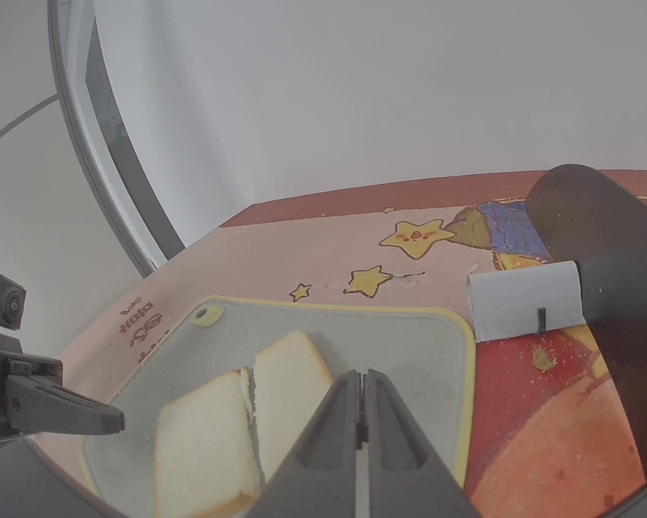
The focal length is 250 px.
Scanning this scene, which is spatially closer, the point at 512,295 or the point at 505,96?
the point at 512,295

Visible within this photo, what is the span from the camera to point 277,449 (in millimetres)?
87

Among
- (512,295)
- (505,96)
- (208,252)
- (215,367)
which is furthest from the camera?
(208,252)

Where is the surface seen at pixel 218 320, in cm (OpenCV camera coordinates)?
(-9.4, 5.4, 21.2)

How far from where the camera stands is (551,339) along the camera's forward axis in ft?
0.272

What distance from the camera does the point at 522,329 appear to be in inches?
3.53

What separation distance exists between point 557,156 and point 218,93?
64.8cm

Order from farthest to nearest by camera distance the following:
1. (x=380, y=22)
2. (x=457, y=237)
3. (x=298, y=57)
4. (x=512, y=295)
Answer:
(x=298, y=57) → (x=380, y=22) → (x=457, y=237) → (x=512, y=295)

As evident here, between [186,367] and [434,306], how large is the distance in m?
0.185

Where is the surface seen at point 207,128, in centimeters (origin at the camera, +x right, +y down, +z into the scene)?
(-31.1, -33.0, 57.2)

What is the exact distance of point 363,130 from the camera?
1.138 ft

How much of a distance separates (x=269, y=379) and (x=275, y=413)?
2.1 cm

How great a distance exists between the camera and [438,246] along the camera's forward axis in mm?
184

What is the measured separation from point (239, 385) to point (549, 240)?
18.9 cm

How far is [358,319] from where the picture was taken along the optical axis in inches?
5.91

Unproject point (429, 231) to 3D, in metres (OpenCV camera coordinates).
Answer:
(0.096, -0.025, 0.209)

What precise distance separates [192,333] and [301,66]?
40.6 centimetres

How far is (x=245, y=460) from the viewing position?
87 millimetres

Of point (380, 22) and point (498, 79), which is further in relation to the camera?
point (380, 22)

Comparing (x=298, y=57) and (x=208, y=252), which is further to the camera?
(x=208, y=252)

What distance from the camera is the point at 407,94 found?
10.87 inches

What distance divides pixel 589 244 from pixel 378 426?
0.362 ft

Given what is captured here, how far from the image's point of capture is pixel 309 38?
0.301 m
